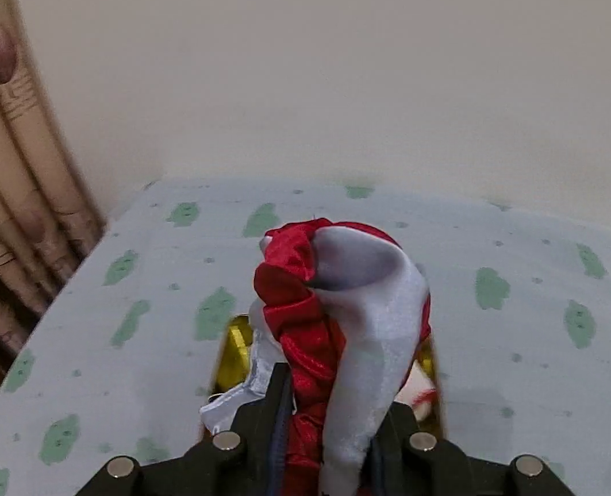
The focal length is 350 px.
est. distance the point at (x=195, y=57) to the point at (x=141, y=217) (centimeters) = 25.8
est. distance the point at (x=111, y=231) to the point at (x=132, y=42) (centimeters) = 30.1
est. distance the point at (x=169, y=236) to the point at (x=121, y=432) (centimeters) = 27.9
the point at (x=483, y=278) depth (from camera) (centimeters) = 37.7
